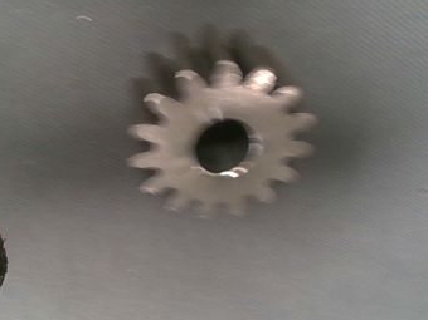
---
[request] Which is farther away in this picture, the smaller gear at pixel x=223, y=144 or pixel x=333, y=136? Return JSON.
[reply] {"estimate": "pixel x=333, y=136"}
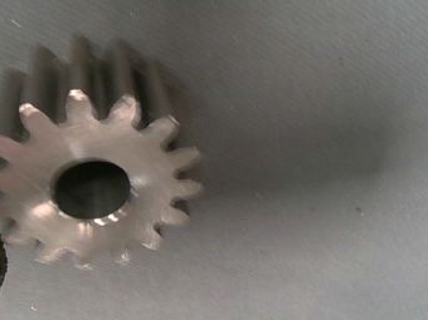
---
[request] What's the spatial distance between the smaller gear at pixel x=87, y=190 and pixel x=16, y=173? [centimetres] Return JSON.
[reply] {"estimate_cm": 1.6}
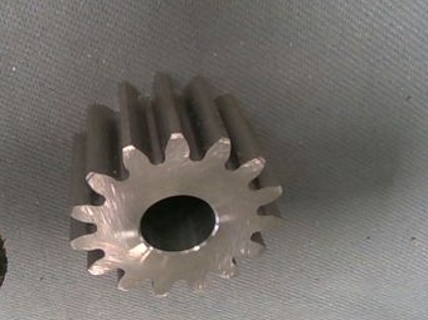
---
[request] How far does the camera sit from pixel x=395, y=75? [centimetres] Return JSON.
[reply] {"estimate_cm": 11.7}
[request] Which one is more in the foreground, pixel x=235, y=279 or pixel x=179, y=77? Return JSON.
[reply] {"estimate": "pixel x=179, y=77"}
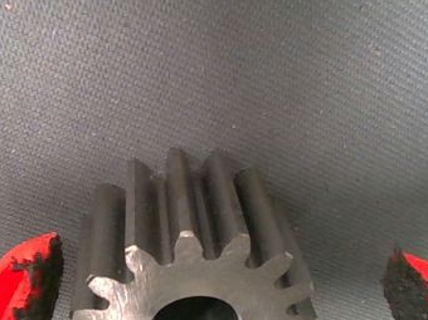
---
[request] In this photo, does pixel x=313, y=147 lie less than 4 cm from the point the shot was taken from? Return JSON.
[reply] {"estimate": false}
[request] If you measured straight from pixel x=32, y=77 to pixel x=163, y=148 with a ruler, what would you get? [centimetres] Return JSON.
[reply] {"estimate_cm": 2.8}
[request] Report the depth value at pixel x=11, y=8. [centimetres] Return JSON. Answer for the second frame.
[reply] {"estimate_cm": 9.2}
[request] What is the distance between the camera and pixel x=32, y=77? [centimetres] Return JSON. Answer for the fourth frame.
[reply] {"estimate_cm": 8.3}
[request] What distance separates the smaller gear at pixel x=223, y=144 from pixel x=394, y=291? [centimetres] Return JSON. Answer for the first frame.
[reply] {"estimate_cm": 11.6}
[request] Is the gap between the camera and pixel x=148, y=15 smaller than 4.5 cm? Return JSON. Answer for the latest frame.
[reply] {"estimate": false}
